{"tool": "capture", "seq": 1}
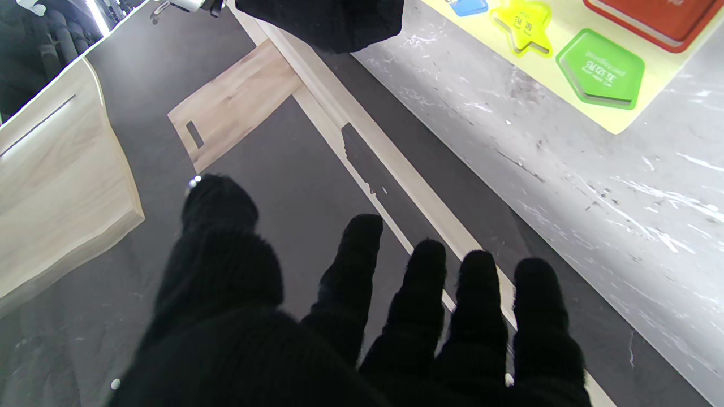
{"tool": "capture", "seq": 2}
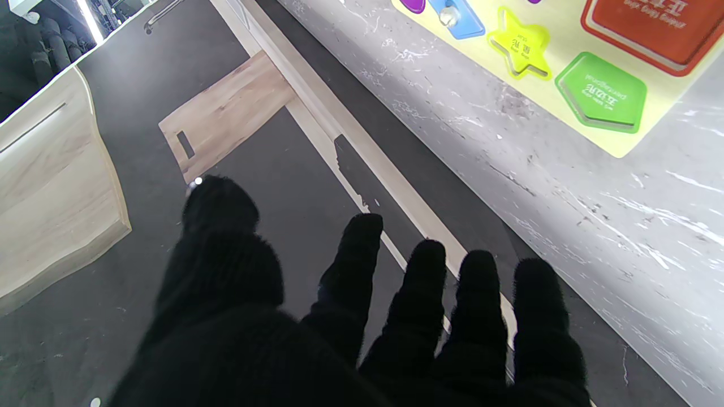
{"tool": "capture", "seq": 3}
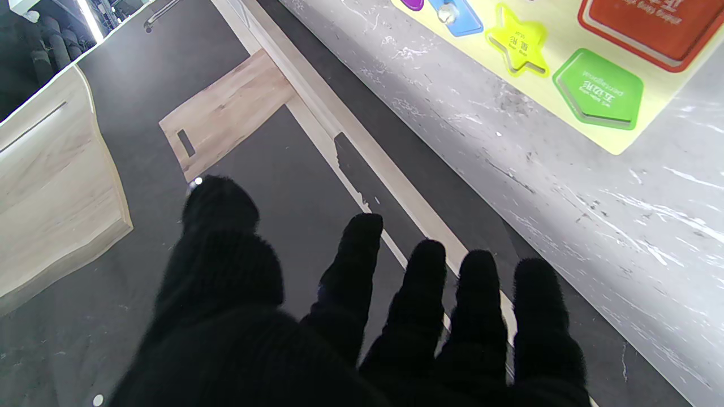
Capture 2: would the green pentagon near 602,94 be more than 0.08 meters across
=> No
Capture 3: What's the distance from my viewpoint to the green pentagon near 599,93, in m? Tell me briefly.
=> That's 0.16 meters.
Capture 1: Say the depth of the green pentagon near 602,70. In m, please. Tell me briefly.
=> I'd say 0.16 meters.
